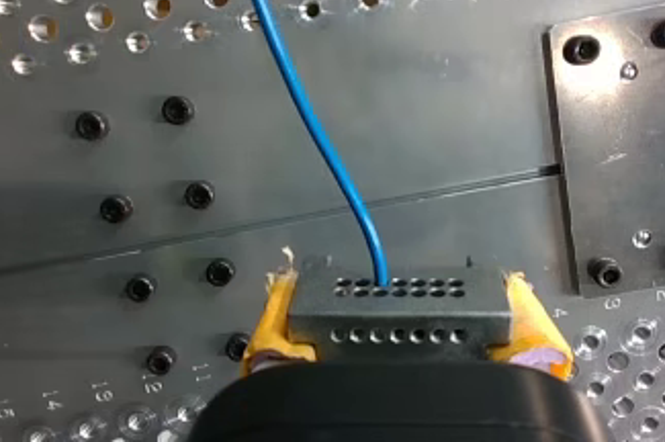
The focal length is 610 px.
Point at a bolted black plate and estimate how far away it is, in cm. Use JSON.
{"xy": [629, 144], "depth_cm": 21.8}
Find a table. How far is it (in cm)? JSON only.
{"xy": [445, 136], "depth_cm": 22.0}
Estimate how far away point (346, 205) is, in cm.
22.5
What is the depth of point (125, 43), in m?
0.21
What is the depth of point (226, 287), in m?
0.23
